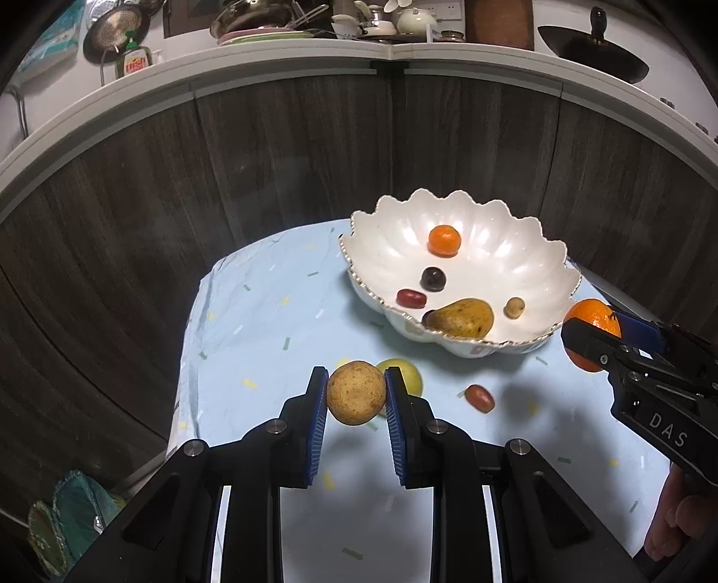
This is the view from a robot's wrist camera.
required jaw opening for the small round fruit @ (444, 239) (inches) = 1.7
range to the scalloped bowl (inches) = 13.6
estimated depth of the small round fruit @ (444, 239) (inches) = 13.5
